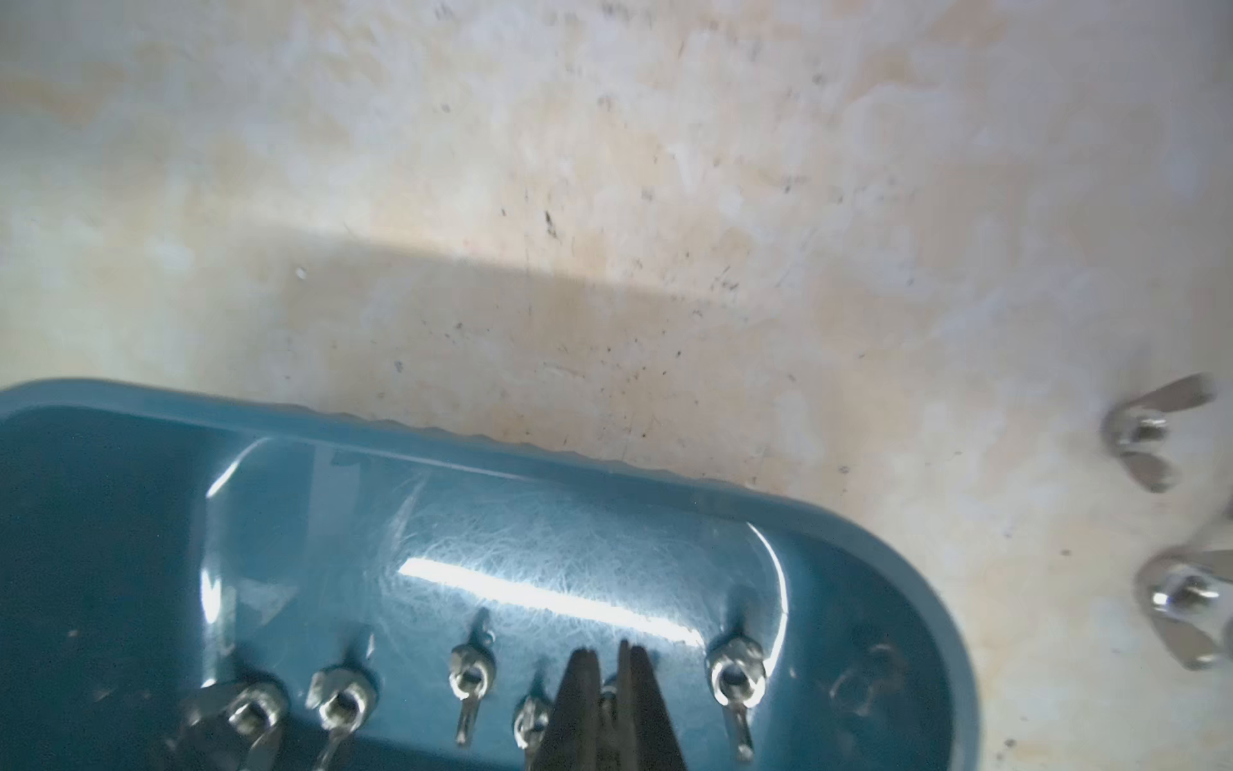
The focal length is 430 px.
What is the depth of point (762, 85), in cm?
13.5
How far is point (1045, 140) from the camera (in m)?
0.13
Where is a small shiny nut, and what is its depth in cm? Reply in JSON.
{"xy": [734, 662], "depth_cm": 14.9}
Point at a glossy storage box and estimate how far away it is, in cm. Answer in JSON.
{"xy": [225, 541], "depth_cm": 16.0}
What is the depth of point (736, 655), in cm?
14.9
